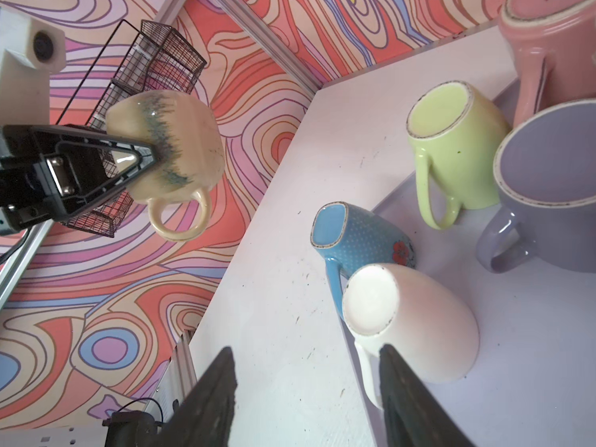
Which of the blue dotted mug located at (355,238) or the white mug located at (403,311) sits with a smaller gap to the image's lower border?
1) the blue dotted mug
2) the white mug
2
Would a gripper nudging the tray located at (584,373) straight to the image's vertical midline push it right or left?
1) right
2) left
2
